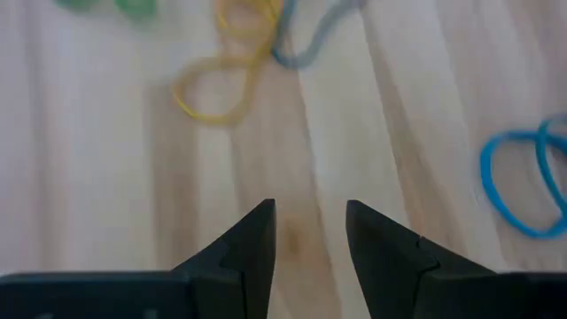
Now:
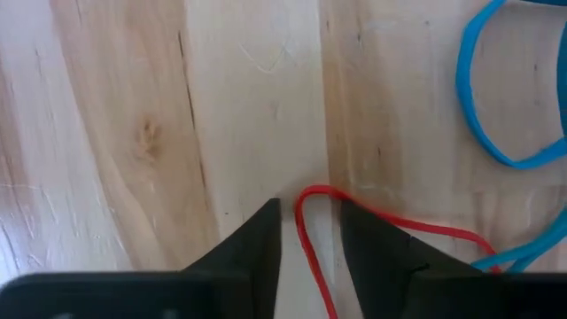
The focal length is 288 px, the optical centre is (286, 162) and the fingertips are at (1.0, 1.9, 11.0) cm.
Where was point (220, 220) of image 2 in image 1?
[342, 301]
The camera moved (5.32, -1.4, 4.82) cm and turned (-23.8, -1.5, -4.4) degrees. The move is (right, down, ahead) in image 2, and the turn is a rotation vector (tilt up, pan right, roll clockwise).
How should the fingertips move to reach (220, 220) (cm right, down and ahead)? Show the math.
In image 1: (342, 301)
Lens distortion: small
With the camera's turn undone = (342, 301) rotated by (23.8, 1.5, 4.4) degrees = (338, 176)
Parallax in x = 338 − 220 = 118 px
Pixels from centre = 338 − 286 = 52 px
Depth = (focal length × move right − pixels from centre × move ahead) ÷ parallax = (288 × 5.32 − 52 × 4.82) ÷ 118 = (1532.16 − 250.64) ÷ 118 = 1281.52 ÷ 118 = 10.9 cm
Right of the camera = (x − centre x) × depth ÷ focal length = (220 − 286) × 10.9 ÷ 288 = -2.5 cm
Down from the camera = (y − centre y) × depth ÷ focal length = (220 − 162) × 10.9 ÷ 288 = 2.2 cm
Offset = (right, down, depth) − fingertips = (-2.5, 2.2, 10.9) − (1.0, 1.9, 11.0) = (-3.5, 0.3, -0.1) cm
Between the fingers? maybe
